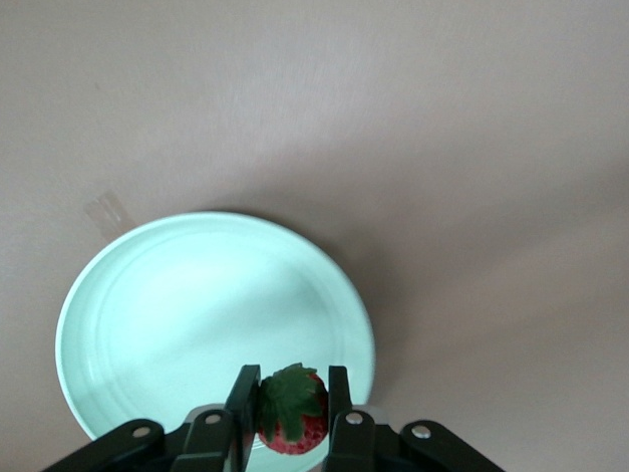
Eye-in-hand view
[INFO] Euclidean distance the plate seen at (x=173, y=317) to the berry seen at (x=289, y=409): 15.0 centimeters
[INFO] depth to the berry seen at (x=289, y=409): 13.6 centimeters
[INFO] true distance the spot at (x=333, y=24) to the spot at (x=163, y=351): 23.6 centimeters
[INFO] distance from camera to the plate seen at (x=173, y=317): 25.9 centimeters
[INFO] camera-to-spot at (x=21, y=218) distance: 24.7 centimeters
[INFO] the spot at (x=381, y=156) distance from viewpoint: 24.6 centimeters
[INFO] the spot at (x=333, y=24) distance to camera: 23.0 centimeters
